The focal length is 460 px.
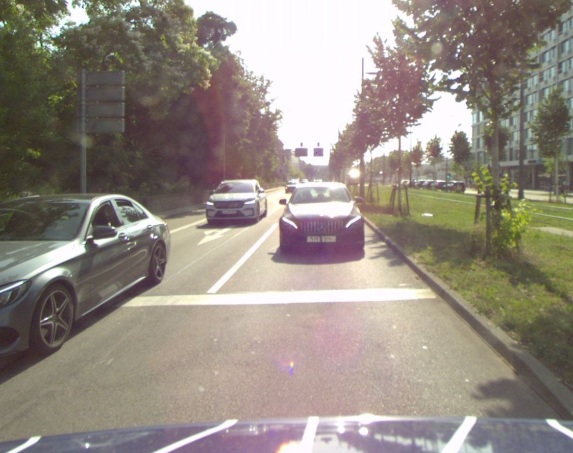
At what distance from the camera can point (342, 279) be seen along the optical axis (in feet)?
25.9

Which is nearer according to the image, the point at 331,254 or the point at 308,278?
the point at 308,278

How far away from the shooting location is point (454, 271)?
301 inches

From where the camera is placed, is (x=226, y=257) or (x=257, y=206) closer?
(x=226, y=257)

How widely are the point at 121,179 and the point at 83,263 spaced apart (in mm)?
17095

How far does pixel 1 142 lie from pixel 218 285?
8562 mm

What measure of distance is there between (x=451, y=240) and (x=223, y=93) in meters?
23.1

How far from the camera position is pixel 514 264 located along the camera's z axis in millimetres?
7698

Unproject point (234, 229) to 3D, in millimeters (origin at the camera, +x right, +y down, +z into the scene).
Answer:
(-1724, 57, 16055)

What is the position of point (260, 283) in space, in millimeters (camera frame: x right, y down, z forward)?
(-402, 902, 7721)

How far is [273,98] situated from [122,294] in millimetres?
53471

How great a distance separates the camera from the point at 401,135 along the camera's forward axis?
685 inches

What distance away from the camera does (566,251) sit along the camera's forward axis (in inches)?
372

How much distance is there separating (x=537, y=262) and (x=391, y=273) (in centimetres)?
285

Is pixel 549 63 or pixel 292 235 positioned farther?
pixel 549 63

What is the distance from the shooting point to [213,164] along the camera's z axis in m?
37.0

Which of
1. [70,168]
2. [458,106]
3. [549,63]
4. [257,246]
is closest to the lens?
[458,106]

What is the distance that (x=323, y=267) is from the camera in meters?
8.86

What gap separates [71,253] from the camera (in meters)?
5.17

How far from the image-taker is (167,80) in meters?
21.4

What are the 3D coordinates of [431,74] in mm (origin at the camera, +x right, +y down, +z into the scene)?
(2592, -2701, 7898)

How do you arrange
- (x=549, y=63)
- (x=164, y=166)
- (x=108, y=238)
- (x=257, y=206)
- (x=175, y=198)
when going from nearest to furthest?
(x=108, y=238), (x=257, y=206), (x=175, y=198), (x=164, y=166), (x=549, y=63)

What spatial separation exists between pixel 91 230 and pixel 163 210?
16.4m
